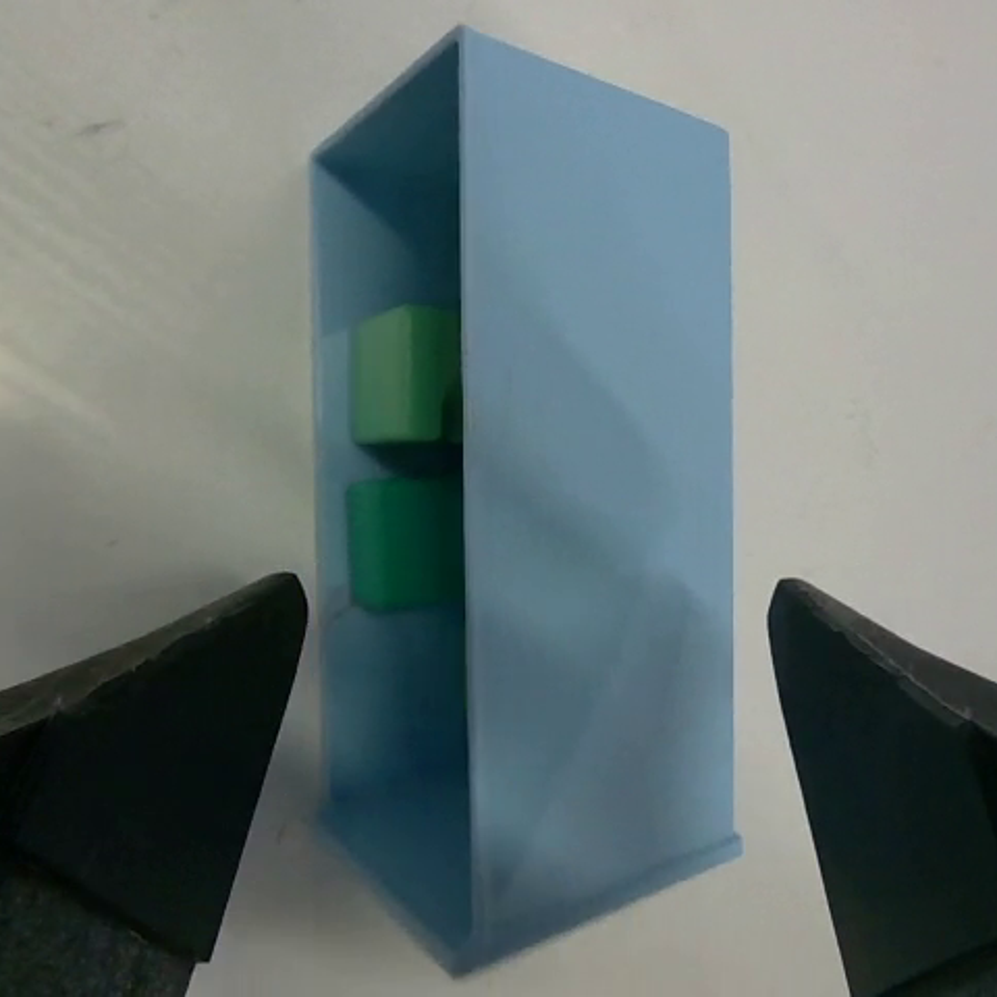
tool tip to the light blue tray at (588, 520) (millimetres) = 20
